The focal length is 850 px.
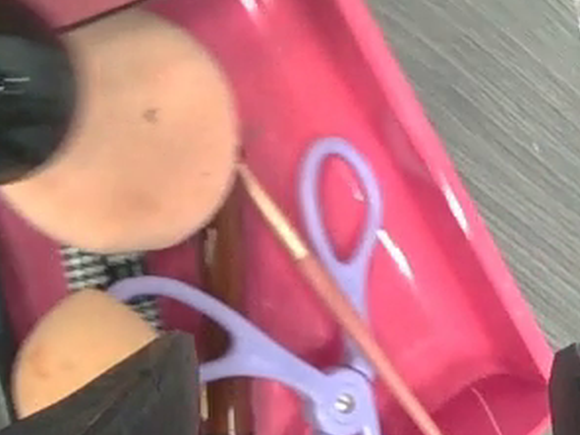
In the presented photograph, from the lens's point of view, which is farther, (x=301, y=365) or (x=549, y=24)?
(x=549, y=24)

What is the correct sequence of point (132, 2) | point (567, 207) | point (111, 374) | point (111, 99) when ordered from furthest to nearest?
point (567, 207) → point (111, 99) → point (132, 2) → point (111, 374)

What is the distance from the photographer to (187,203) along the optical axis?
205 millimetres

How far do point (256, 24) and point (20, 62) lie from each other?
107 mm

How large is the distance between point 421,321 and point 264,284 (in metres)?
0.050

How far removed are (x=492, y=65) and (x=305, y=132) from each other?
0.124 m

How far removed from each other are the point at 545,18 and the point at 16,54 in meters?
0.255

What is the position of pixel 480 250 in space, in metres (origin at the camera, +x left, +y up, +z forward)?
(-0.051, -0.009, 0.220)

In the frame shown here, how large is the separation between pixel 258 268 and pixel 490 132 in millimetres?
134

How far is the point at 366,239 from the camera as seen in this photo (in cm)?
23.7

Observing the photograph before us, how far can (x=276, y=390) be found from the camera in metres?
0.231

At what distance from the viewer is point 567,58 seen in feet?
1.096

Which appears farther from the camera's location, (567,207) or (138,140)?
(567,207)

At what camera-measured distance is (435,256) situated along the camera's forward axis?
9.50 inches

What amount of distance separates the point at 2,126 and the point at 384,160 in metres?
0.123

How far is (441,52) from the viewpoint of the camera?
0.323m

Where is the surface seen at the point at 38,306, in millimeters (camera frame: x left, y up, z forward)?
(60, -22, 213)

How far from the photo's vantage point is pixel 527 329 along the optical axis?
0.739ft

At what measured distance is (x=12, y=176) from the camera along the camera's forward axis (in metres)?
0.135

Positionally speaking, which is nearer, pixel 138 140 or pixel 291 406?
pixel 138 140

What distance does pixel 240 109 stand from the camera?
0.752 ft

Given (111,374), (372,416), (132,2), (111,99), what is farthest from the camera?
(372,416)

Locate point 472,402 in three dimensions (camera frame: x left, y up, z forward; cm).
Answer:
(-5.4, -5.4, 24.2)
